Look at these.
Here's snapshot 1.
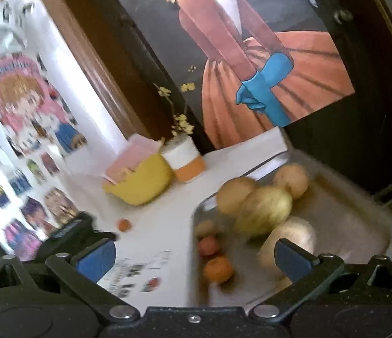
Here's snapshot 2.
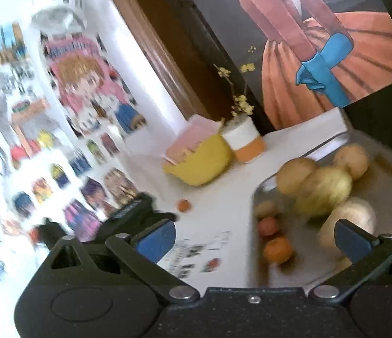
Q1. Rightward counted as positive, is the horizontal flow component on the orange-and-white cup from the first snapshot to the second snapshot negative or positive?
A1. Positive

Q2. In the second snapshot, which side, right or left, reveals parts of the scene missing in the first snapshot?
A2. Left

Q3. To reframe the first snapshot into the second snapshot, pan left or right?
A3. Left

